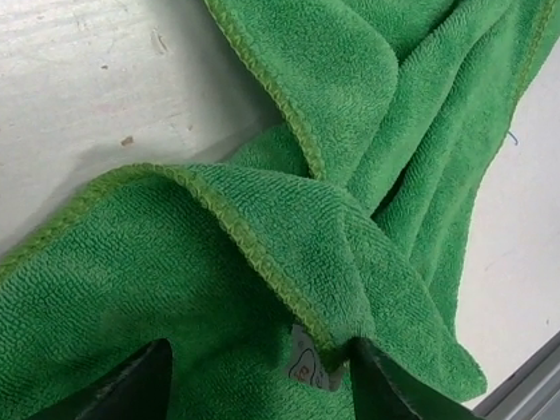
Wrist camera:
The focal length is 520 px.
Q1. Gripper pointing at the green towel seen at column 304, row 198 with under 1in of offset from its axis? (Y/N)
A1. N

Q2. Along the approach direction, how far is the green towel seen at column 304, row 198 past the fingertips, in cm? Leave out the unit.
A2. 2.3

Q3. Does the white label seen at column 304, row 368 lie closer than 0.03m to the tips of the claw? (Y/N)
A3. Y

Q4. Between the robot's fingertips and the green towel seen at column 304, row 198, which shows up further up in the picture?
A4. the green towel seen at column 304, row 198

